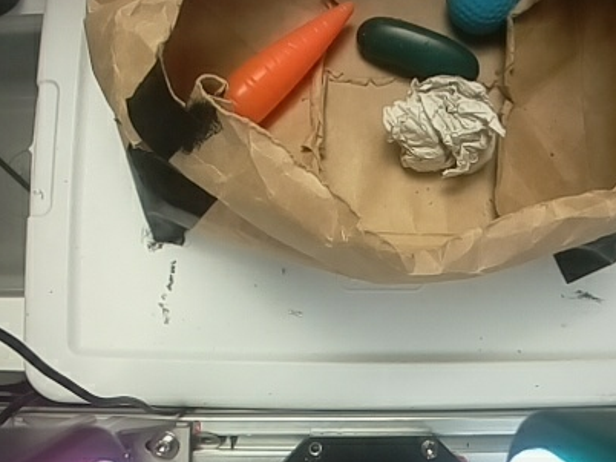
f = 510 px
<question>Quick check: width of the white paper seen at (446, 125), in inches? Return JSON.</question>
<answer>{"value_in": 2.0}</answer>
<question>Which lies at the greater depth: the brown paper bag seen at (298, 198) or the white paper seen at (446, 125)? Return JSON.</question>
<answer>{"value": "white paper"}</answer>
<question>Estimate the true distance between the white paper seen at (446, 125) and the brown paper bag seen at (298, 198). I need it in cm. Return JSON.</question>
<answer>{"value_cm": 13.1}</answer>
